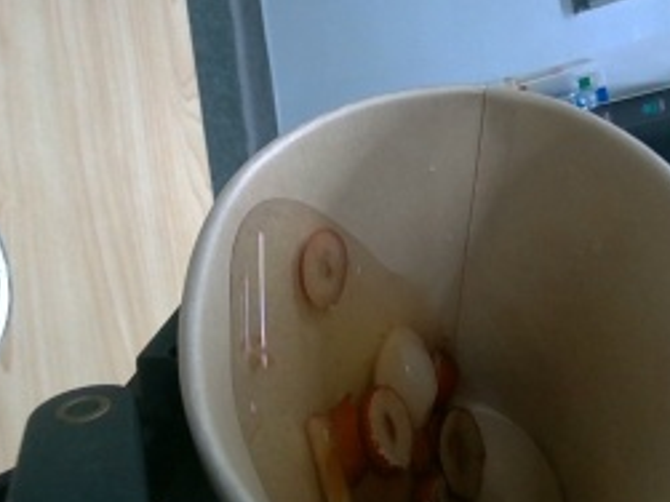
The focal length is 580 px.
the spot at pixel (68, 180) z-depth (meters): 0.37
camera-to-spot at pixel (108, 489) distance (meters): 0.06
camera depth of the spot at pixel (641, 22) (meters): 1.24
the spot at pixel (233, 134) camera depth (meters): 1.60
